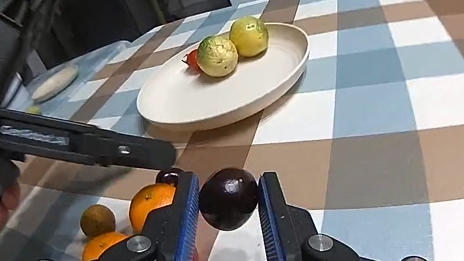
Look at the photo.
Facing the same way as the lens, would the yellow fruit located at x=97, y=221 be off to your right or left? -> left
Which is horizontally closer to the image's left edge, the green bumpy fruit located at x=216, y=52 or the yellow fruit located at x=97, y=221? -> the yellow fruit
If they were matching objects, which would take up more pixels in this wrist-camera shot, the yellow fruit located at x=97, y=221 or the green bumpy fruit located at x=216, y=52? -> the yellow fruit
